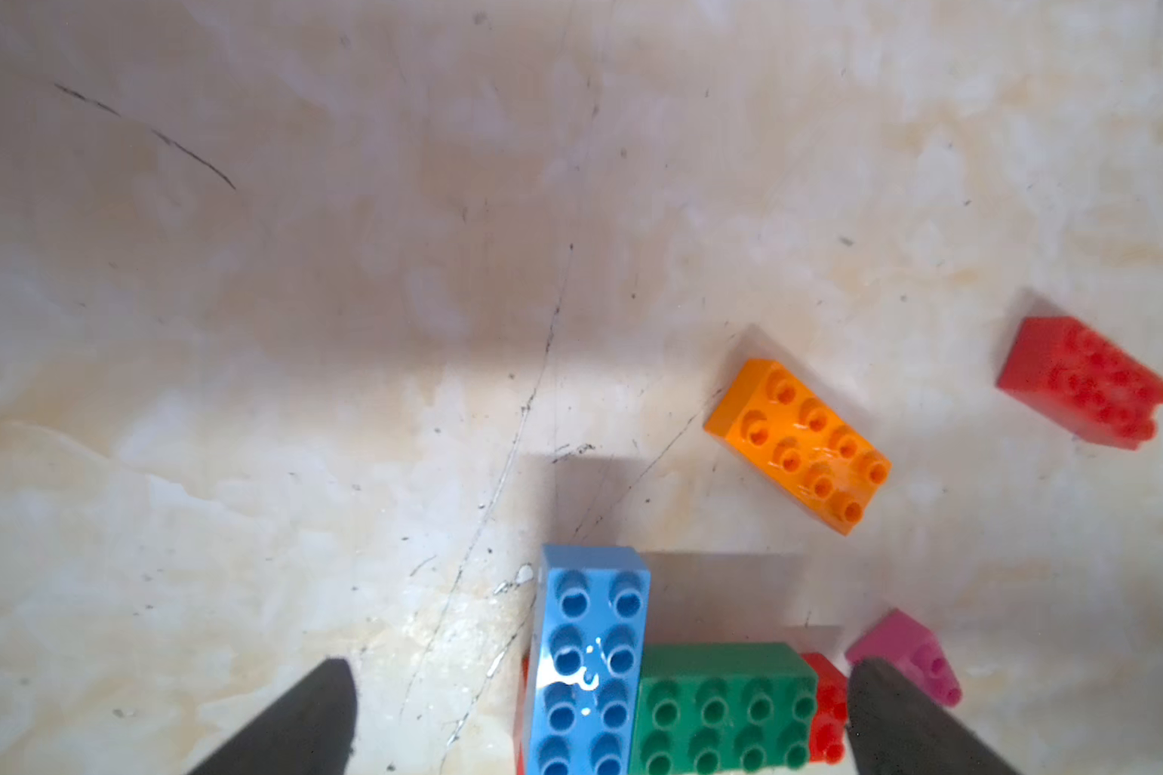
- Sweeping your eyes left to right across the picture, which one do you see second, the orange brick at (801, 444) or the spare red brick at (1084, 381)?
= the spare red brick
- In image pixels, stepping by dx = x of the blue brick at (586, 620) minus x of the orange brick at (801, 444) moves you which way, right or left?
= left
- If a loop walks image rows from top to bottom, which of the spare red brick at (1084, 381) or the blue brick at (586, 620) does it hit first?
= the spare red brick
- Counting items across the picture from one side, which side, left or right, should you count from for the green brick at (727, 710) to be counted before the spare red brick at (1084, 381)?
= left
